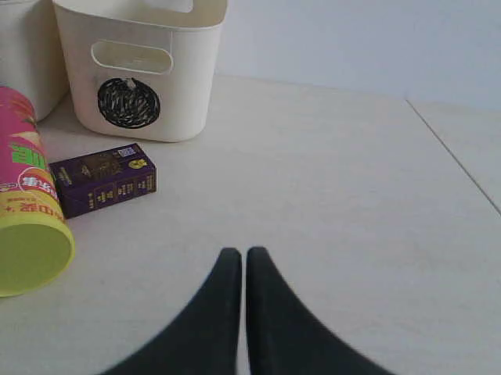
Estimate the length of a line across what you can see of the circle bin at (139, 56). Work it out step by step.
Actual size ≈ 15.7 cm
Opposite edges: (67, 71), (214, 71)
Size in pixels = 214 - 67 = 147 px
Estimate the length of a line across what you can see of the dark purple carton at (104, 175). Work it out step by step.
Actual size ≈ 5.2 cm
Opposite edges: (98, 152), (113, 203)
Size in pixels = sqrt((113 - 98)^2 + (203 - 152)^2) = 53 px
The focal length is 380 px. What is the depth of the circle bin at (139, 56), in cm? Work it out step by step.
Depth = focal length * actual size / size in pixels = 380 * 15.7 / 147 = 40.6 cm
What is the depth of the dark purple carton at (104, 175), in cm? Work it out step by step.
Depth = focal length * actual size / size in pixels = 380 * 5.2 / 53 = 37.3 cm
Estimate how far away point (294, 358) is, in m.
0.064
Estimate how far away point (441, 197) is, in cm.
46.9
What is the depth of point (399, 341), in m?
0.302
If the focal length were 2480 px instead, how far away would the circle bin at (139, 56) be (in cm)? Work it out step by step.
Depth = focal length * actual size / size in pixels = 2480 * 15.7 / 147 = 264.9 cm
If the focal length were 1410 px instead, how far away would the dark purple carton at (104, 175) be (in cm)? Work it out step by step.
Depth = focal length * actual size / size in pixels = 1410 * 5.2 / 53 = 138.3 cm
